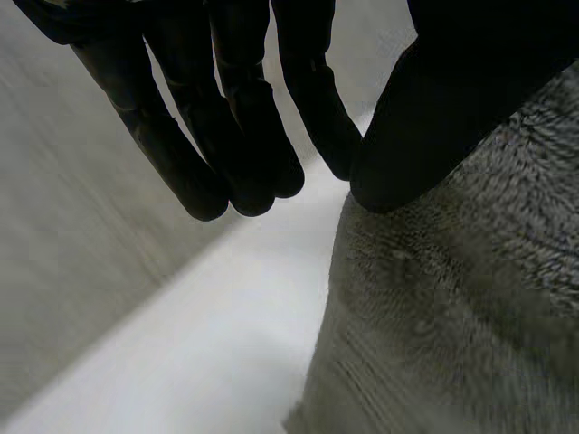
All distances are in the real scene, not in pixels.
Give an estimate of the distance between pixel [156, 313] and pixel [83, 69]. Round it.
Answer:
Around 0.35 meters
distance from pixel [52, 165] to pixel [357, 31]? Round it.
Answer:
Around 0.77 meters
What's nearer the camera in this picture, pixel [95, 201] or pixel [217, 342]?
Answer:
Pixel [217, 342]
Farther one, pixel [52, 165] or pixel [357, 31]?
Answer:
Pixel [357, 31]
